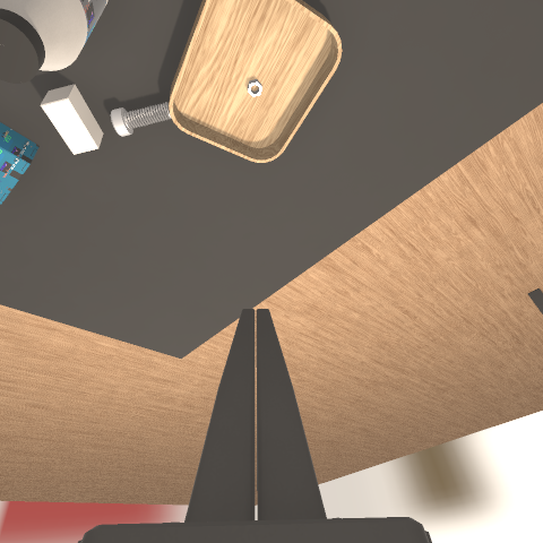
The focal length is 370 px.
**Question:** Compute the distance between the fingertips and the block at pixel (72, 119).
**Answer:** 28.8 cm

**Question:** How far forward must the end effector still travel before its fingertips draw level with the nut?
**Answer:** 27.0 cm

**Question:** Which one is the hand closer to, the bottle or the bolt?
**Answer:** the bottle

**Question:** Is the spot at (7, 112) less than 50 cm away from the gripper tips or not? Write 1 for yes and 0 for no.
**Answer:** 1

